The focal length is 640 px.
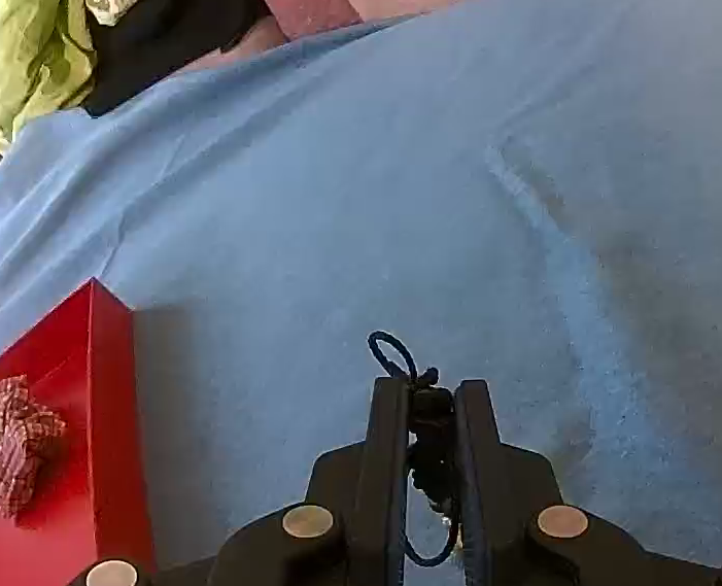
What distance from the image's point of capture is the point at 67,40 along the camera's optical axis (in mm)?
628

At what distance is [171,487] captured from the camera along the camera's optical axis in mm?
278

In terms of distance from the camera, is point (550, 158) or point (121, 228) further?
point (121, 228)

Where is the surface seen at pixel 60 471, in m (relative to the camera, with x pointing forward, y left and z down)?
(0.327, 0.175, 0.105)

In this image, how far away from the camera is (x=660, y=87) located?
10.02 inches

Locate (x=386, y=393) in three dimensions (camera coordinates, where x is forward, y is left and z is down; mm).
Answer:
(119, -5, 19)

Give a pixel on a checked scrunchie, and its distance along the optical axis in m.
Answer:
[10,445], 0.309 m

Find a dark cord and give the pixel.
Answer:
(397, 352)

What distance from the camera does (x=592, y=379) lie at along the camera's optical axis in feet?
0.648

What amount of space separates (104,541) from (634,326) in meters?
0.221

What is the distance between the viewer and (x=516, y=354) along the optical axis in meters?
0.220

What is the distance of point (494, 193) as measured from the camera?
27.6 centimetres

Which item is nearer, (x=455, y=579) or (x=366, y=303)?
(x=455, y=579)

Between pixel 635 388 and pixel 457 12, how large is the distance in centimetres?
32.4

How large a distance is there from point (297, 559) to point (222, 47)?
598mm

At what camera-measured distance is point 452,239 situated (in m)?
0.274

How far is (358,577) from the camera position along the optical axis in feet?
0.254

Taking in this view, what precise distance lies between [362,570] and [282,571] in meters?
0.011

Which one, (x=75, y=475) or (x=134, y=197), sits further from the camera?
(x=134, y=197)
